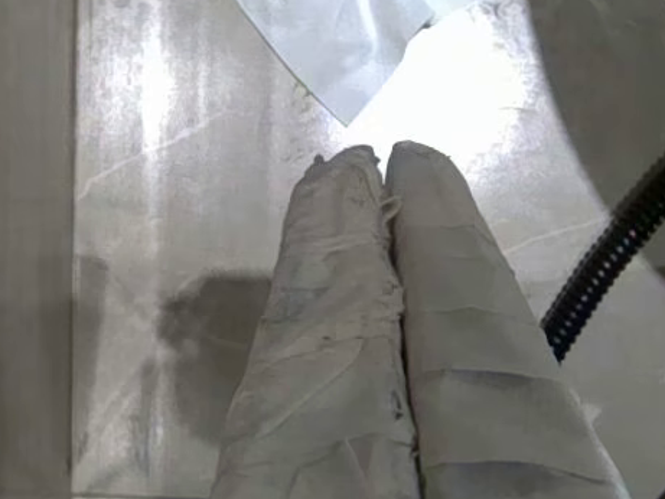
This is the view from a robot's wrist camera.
From the camera, how far is the spot at [515, 215]?
(A) 37.7 inches (B) 59.9 inches (C) 23.7 inches (D) 95.2 inches
(C)
So how far is the spot at [113, 13] from the spot at [157, 457]?
(A) 6.2 inches (B) 11.5 inches
(B)
In this photo, does the spot at [564, 235] lie less than 40 inches from the point the shot was taken from?
(A) No (B) Yes
(B)
Would you say the spot at [157, 457] sits under 56 inches away from the camera?
(A) Yes (B) No
(A)
Depth of the spot at [113, 13] from the viewer?
(A) 23.4 inches (B) 33.3 inches (C) 47.2 inches
(A)
Distance from camera to the spot at [182, 416]: does it exceed 16 inches?
(A) No (B) Yes
(B)
how far between the spot at [515, 215] and the spot at [606, 369]
(A) 2.3 inches (B) 4.6 inches
(B)
need distance the spot at [564, 235] to the spot at [182, 416]
(A) 6.9 inches (B) 10.8 inches (C) 16.9 inches (D) 4.4 inches
(B)
